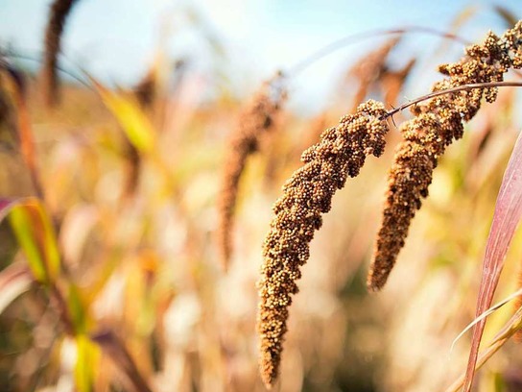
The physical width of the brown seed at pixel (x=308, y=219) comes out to 1.0 inches.
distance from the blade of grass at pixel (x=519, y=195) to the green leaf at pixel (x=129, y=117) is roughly 15.2 inches
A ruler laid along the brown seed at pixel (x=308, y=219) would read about 6.0 inches.
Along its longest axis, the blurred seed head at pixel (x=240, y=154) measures 6.2 inches.
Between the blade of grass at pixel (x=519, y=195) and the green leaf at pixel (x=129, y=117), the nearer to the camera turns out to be the blade of grass.
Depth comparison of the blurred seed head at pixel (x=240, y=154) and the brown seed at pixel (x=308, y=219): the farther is the blurred seed head.
